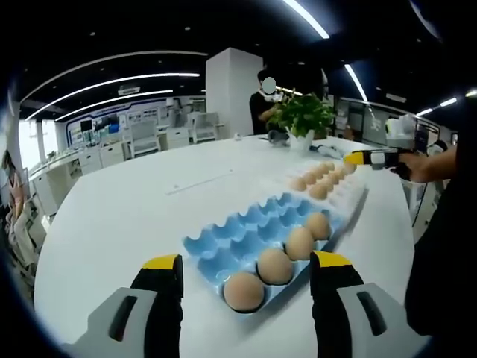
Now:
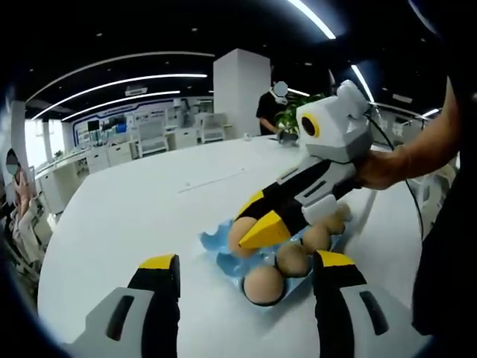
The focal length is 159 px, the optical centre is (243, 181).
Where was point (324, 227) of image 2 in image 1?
[310, 231]
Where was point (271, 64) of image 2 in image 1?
[264, 63]
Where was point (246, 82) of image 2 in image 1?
[238, 81]
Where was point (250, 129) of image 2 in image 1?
[243, 128]
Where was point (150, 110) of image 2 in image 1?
[142, 110]
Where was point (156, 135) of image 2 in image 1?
[148, 135]
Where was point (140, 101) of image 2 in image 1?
[133, 101]
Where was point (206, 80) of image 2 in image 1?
[199, 80]
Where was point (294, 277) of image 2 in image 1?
[275, 284]
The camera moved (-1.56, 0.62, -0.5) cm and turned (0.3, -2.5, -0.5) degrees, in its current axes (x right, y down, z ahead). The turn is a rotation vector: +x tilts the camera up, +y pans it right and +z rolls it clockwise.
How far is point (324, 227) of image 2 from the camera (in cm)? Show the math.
In image 1: (310, 231)
Lens distortion: too large to triangulate
Estimated depth ≈ 19.2 cm
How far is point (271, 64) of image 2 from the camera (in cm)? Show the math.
In image 1: (264, 63)
Lens distortion: too large to triangulate
Estimated depth ≈ 326.1 cm
